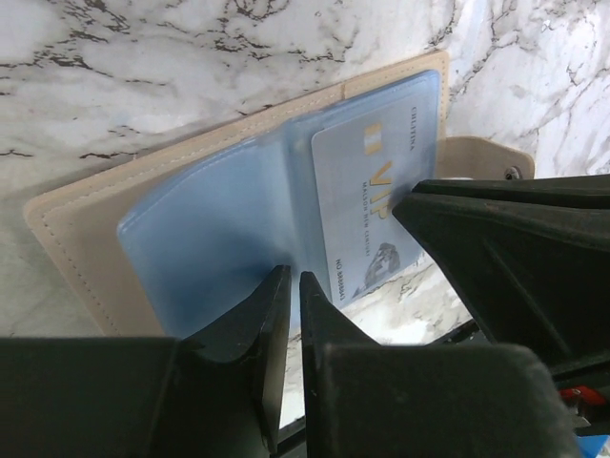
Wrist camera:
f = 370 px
Q: So how far away from us is the pale VIP card @ [367, 200] in this picture in centimeters? Return JSON.
A: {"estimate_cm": 15.4}
Q: So how far away from us is the point at [106, 116] in this picture in centimeters? Return JSON.
A: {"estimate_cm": 9.3}
Q: So how far away from us is the point at [373, 227] in this picture in centimeters? Return JSON.
A: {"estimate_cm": 16.4}
Q: So how far away from us is the point at [367, 289] in this picture in centimeters? Return JSON.
A: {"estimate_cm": 18.2}
Q: So how far away from us is the point at [550, 144] in this picture in centimeters? Return JSON.
A: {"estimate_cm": 26.0}
Q: So how far away from us is the point at [569, 115] in this picture in centimeters? Return JSON.
A: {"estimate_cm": 25.7}
Q: Which one is closer to the lens, the point at [461, 362] or the point at [253, 72], in this image? Return JSON.
A: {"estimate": "point at [461, 362]"}
